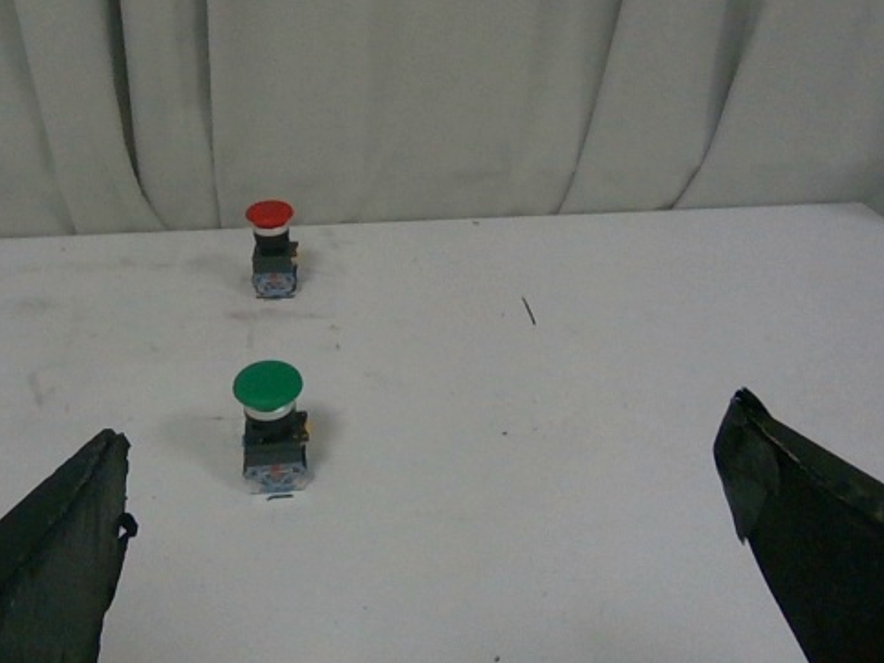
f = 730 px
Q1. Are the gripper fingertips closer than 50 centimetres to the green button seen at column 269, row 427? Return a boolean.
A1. True

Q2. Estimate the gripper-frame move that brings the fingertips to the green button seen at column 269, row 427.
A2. Left by 4.5 centimetres, down by 20.5 centimetres and forward by 22.6 centimetres

